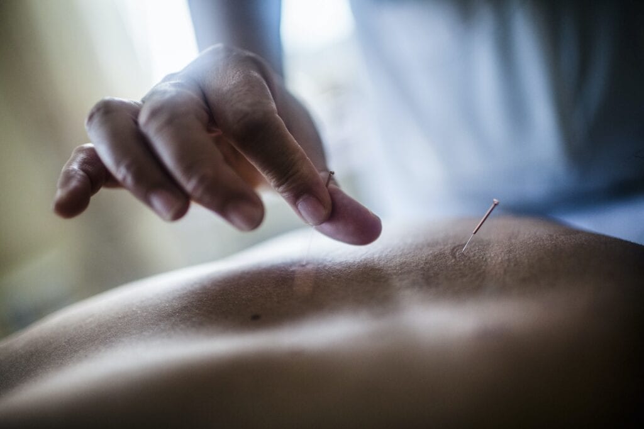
Input: Tell me the distance from the viewpoint to the acupuncture needle at column 314, row 229.
A: 13.6 centimeters
B: 9.4 centimeters
C: 19.6 centimeters
Output: C
